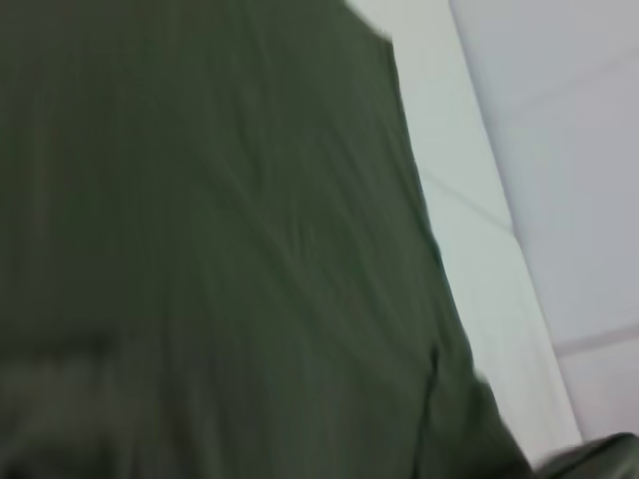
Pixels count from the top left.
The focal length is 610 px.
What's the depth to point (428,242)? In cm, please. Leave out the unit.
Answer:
62.7
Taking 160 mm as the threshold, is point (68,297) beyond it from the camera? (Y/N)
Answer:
Y
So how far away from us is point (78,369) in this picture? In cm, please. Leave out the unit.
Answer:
25.8
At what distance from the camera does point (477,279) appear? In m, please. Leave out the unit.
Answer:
0.734
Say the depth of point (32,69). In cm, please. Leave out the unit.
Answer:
29.8
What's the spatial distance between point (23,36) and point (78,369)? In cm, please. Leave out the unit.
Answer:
16.6
